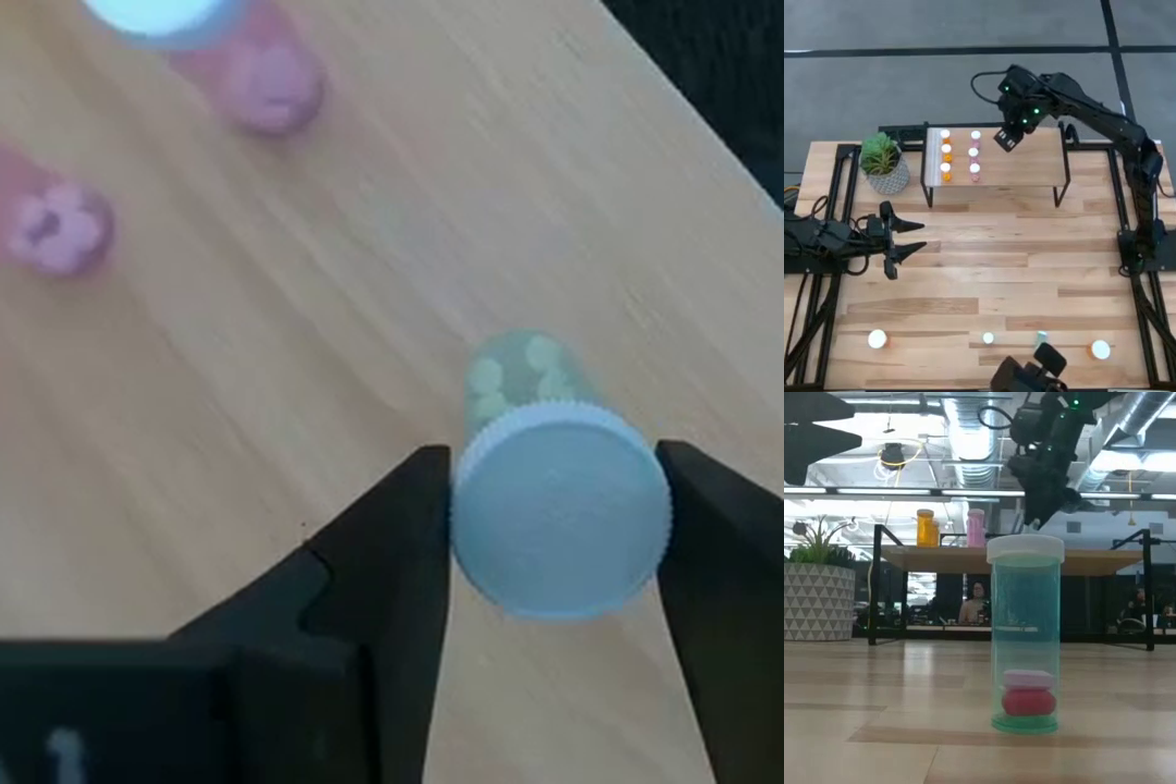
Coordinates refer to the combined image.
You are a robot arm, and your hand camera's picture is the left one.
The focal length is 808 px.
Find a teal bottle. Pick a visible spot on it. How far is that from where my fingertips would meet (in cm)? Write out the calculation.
Where the fingertips would meet: pixel (552, 476), depth: about 10.9 cm
Teal bottle: pixel (559, 499), depth: about 9.3 cm
Forward = object depth - fingertip depth = 9.3 - 10.9 = -1.6 cm
Right of the fingertips: about -0.1 cm
Down from the fingertips: about 0.0 cm
Straight-line distance = sqrt(forward^2 + right^2 + down^2) = sqrt((-1.6)^2 + (-0.1)^2 + 0.0^2) = 1.6 cm
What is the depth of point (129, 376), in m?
0.18
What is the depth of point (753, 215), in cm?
17.4
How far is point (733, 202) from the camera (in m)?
0.17
